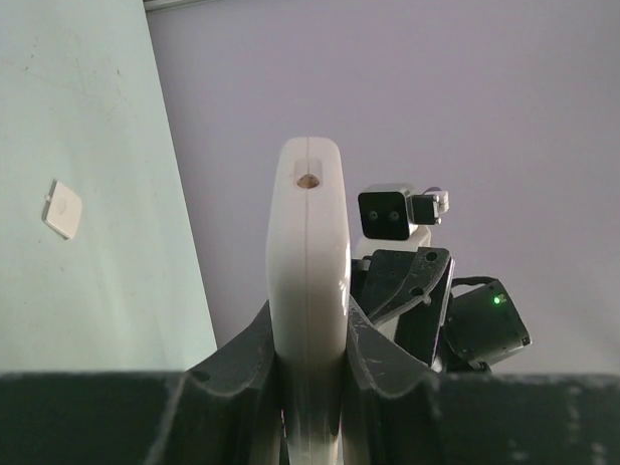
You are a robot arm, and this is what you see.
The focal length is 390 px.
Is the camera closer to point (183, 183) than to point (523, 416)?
No.
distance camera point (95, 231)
41.9 centimetres.
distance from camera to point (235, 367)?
8.1 centimetres.
